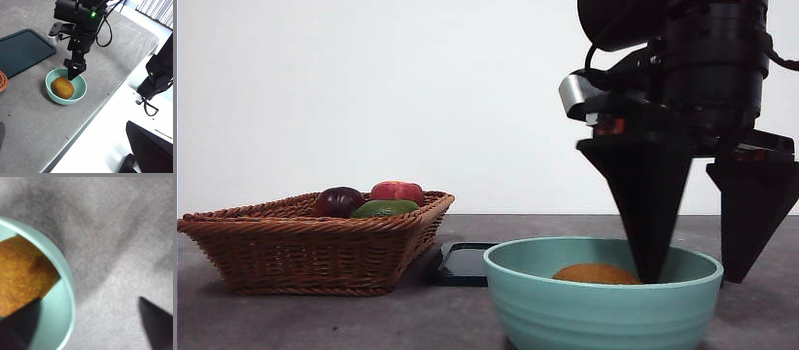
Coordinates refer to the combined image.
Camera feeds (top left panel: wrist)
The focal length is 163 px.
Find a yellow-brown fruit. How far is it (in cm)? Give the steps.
Location: (62, 87)
Edge pixels: (54, 80), (70, 96)
Size in pixels = √((70 - 54)² + (96 - 80)²) = 23 px
True size ≈ 6.8 cm
Distance from the camera = focal length · true size / size in pixels = 163 · 6.8 / 23 = 48.2 cm
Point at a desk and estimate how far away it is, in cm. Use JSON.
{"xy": [30, 123], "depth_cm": 41.7}
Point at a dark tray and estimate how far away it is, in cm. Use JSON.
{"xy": [16, 50], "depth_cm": 56.8}
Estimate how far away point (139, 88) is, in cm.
57.5
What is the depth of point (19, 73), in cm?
51.2
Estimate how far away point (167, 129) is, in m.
0.50
